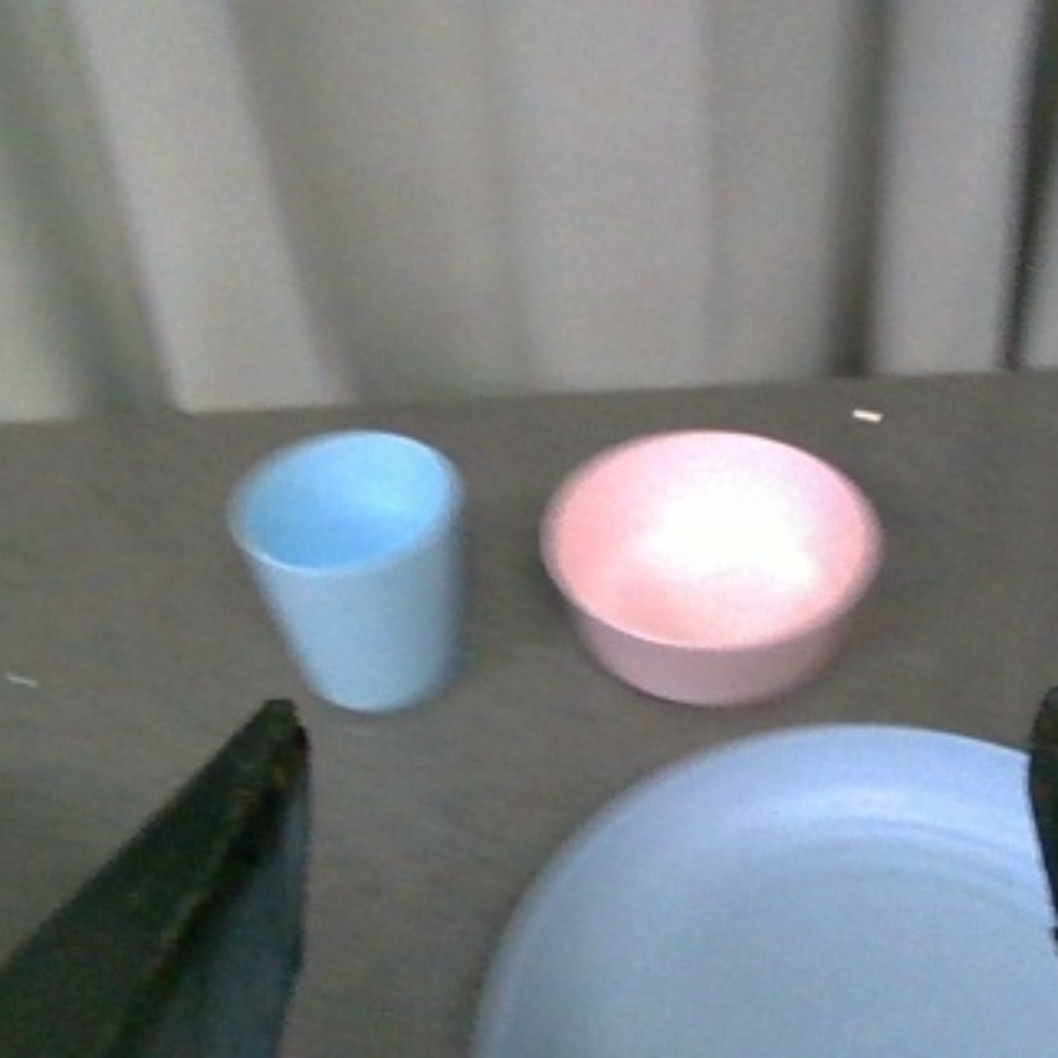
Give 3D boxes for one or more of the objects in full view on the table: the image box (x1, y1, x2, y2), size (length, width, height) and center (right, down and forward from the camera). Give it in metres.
1. pink bowl: [542, 430, 881, 706], [0.119, 0.119, 0.044], [0.071, 0.019, 0.512] m

